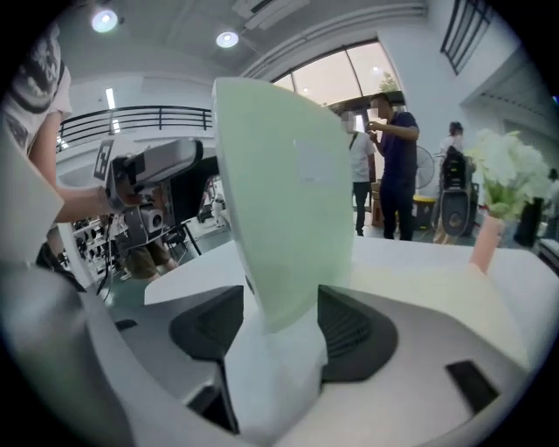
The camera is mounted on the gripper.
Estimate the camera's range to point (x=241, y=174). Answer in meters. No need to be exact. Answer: 0.11
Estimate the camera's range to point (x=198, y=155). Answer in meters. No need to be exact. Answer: 0.10
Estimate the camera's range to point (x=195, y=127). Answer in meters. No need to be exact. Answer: 2.89
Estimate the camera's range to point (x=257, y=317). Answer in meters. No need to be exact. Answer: 0.20
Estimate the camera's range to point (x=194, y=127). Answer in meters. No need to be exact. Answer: 2.86
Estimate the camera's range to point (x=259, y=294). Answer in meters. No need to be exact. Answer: 0.14
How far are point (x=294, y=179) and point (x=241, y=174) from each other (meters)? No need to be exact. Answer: 0.06
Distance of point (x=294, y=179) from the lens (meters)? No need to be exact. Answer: 0.14
